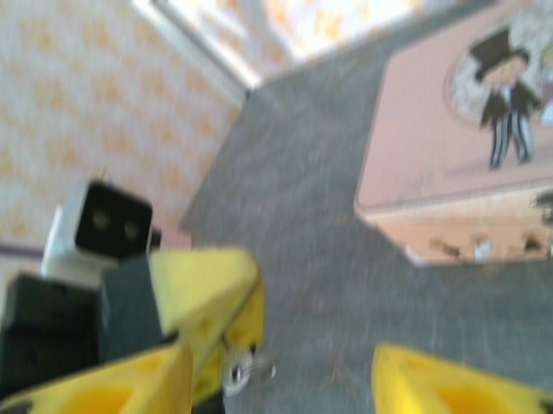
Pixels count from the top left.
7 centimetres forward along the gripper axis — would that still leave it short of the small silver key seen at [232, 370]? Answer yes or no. no
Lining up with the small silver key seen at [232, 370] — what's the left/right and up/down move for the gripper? left 2.0 centimetres, down 4.5 centimetres
